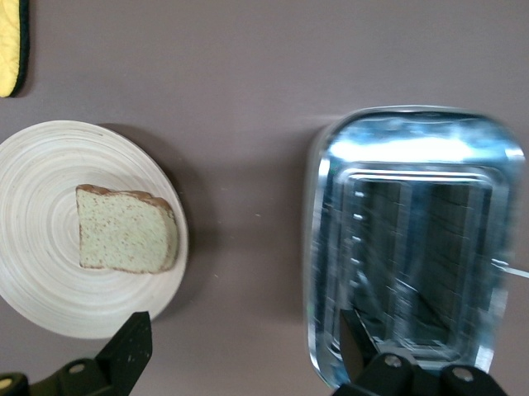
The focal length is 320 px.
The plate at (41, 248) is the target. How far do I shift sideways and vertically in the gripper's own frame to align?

31.5 centimeters left; 4.7 centimeters down

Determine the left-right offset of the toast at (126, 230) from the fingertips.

17.2 centimeters left

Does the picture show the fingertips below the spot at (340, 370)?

no

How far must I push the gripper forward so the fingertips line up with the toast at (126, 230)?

around 26.2 centimeters

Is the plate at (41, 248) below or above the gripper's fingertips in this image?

above

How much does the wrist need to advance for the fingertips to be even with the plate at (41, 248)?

around 30.0 centimeters

